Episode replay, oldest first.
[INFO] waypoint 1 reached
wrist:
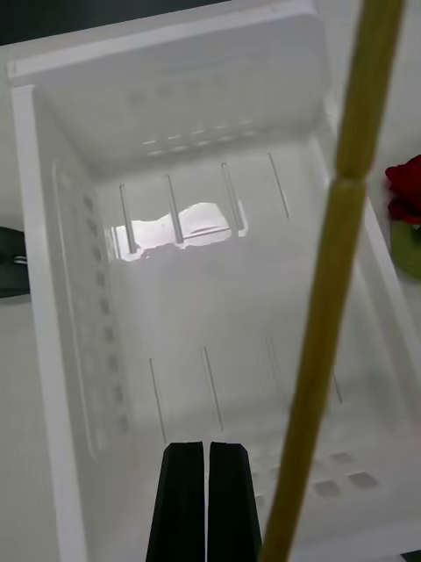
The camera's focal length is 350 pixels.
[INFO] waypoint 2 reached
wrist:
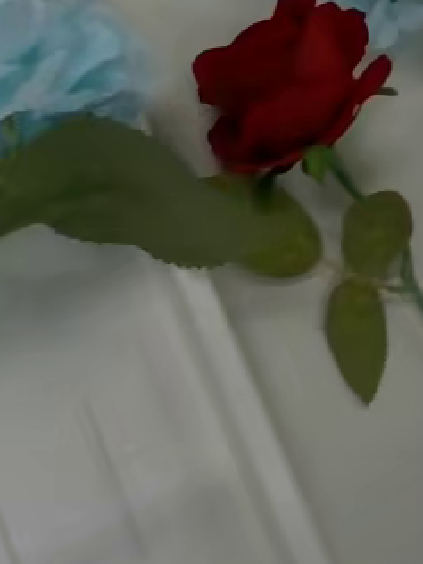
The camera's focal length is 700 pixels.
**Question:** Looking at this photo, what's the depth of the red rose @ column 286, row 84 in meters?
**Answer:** 0.29

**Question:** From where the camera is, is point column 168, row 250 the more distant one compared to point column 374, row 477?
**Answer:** No

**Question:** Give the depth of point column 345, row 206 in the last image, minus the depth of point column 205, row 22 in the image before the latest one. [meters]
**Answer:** 0.09

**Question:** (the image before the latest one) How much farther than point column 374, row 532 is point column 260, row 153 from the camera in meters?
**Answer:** 0.16

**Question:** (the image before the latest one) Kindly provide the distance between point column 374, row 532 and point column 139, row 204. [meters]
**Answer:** 0.32

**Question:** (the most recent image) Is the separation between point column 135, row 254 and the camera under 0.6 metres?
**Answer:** Yes

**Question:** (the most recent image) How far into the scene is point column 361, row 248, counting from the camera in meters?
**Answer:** 0.35

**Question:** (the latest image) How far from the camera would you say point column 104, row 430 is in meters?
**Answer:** 0.32

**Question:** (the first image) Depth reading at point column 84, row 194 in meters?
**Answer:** 0.33

